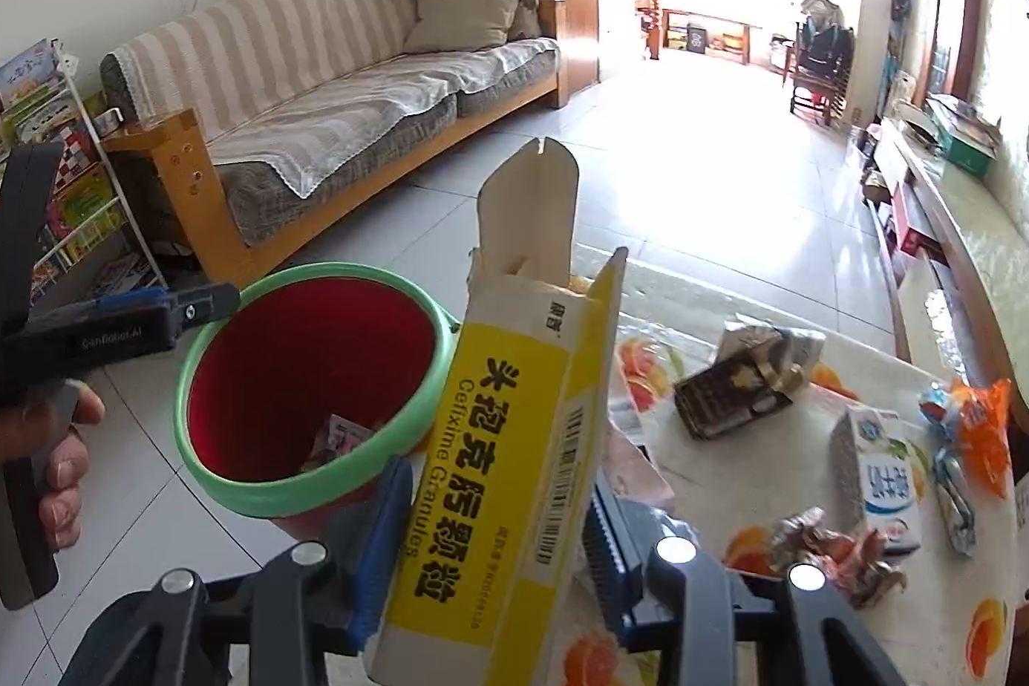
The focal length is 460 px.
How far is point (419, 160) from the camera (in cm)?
136.1
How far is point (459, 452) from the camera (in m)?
0.098
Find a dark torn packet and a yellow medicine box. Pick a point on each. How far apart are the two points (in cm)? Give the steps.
Dark torn packet: at (740, 381), depth ≈ 28.3 cm
Yellow medicine box: at (510, 471), depth ≈ 9.7 cm
Offset across the image ≈ 16.8 cm
Depth offset = 28.3 - 9.7 = 18.6 cm
Straight-line distance = sqrt(offset across the image^2 + depth offset^2) = sqrt(16.8^2 + 18.6^2) = 25.1 cm
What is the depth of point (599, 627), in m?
0.213
